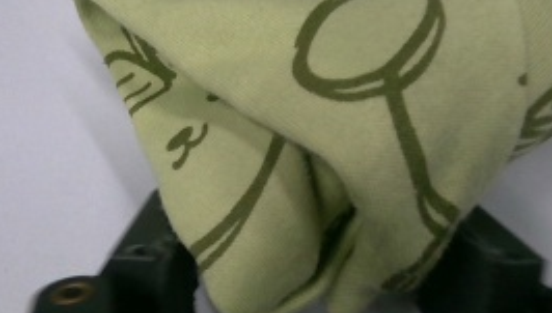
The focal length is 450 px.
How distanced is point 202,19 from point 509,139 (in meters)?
0.053

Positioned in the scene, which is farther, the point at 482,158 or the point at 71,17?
the point at 71,17

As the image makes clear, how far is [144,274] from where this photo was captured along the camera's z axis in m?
0.063

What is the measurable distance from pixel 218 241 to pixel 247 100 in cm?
2.1

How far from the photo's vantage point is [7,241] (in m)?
0.115

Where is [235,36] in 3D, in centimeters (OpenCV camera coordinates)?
(-0.7, -2.0, 7.5)

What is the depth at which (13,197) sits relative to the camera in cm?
12.0

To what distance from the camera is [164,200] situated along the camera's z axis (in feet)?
0.218

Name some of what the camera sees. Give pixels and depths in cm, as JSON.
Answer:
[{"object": "cloth", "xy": [360, 63], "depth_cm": 6.7}]

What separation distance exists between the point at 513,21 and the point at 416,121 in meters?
0.025

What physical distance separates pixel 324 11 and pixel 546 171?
0.073 metres

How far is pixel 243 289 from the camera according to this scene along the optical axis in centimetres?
6.5

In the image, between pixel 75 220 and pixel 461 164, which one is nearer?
pixel 461 164

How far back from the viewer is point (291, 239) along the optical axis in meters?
0.065

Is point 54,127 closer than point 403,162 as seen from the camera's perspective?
No

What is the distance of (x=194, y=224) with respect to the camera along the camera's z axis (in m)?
0.068

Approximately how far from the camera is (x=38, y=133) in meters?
0.127

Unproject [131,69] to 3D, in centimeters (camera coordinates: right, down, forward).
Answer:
(-2.7, -1.6, 8.5)
